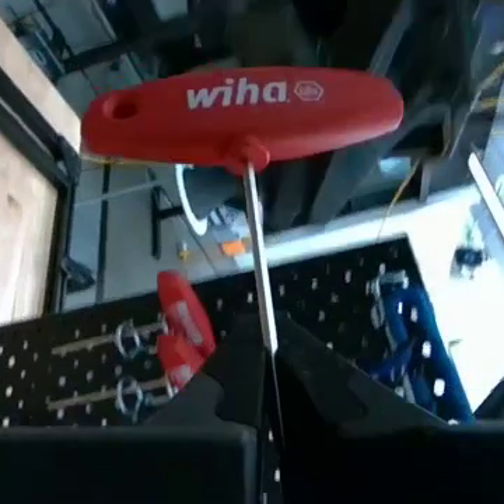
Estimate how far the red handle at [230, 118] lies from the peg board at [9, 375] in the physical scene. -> around 36.0 cm
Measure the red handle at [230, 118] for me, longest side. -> around 7.5 cm
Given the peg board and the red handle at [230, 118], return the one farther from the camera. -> the peg board
